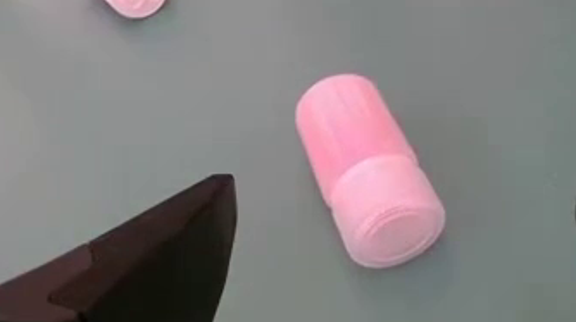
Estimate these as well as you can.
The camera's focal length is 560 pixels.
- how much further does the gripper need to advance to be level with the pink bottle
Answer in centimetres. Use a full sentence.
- Measured along the approach axis, the fingertips are short of the pink bottle by 5.1 cm.
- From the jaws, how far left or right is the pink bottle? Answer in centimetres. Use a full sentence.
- The left-right offset of the pink bottle with respect to the end effector is 0.4 cm left.
